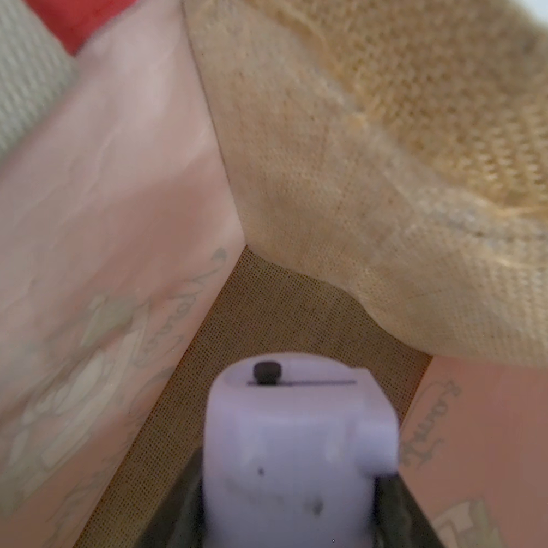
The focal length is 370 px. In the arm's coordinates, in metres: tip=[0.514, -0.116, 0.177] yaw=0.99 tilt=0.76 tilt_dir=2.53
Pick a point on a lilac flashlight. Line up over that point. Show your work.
Lilac flashlight: pixel (295, 431)
Spot straight below the gripper: (289, 458)
Error right in the image ≈ 0.001 m
Error up in the image ≈ 0.010 m
Image right, in the arm's axes = (cos(yaw), sin(yaw)) = (cos(0.99), sin(0.99)) = (0.549, 0.836)
Image up, in the arm's axes = (-sin(yaw), cos(yaw)) = (-0.836, 0.549)
Move = error right × image right + error up × image up = 0.001 × (0.549, 0.836) + 0.010 × (-0.836, 0.549) = (-0.008, 0.006) m
Goal = tip + move = (0.514, -0.116) + (-0.008, 0.006) = (0.506, -0.110) m
Distance to move = √((-0.008)² + 0.006²) = 0.010 m
Already lined up (within 0.02 m)? 0.010 < 0.02, so yes
